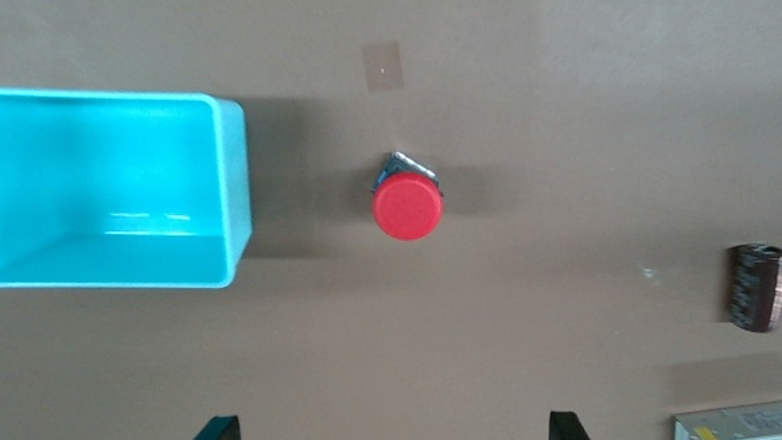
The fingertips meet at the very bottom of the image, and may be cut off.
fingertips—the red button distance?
Around 14.5 cm to the red button.
